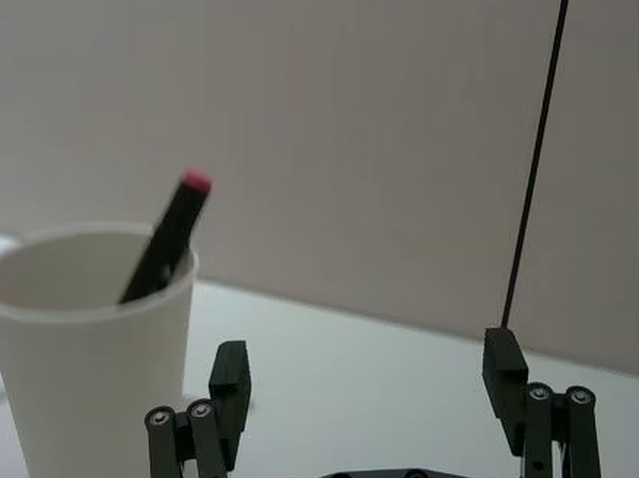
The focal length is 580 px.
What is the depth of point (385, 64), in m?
0.388
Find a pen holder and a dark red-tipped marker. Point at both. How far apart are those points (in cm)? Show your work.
Pen holder: at (85, 360), depth ≈ 23.1 cm
Dark red-tipped marker: at (167, 248), depth ≈ 26.7 cm
Offset across the image ≈ 4.7 cm
Depth offset = 26.7 − 23.1 = 3.6 cm
Straight-line distance = √(offset across the image² + depth offset²) = √(4.7² + 3.6²) = 5.9 cm
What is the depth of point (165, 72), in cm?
43.5
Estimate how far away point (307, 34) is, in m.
0.396
